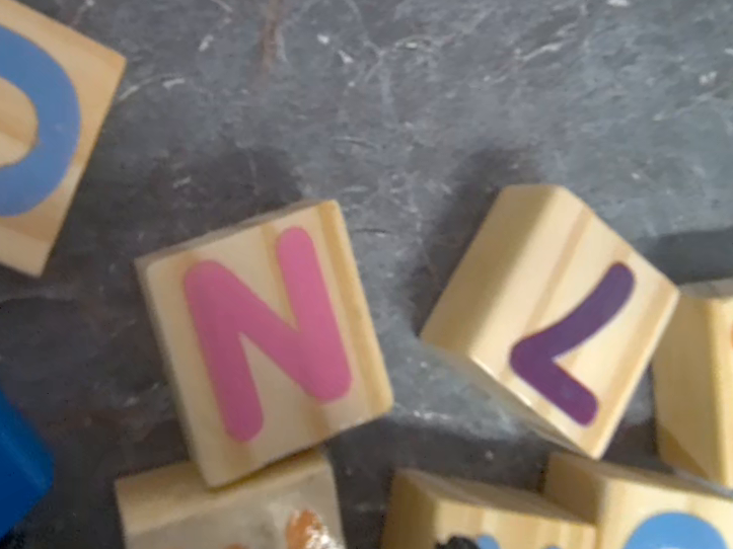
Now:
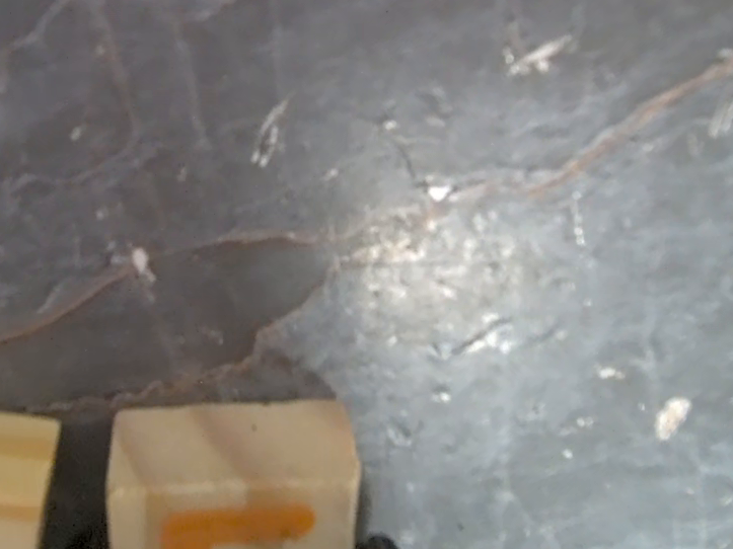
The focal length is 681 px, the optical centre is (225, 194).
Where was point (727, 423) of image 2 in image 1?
out of view
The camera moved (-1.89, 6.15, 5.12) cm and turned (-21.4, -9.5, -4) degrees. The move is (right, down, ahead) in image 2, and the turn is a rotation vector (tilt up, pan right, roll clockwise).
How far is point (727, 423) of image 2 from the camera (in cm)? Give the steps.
In image 1: out of view, so can't triangulate
Depth by eye ~ 9.7 cm
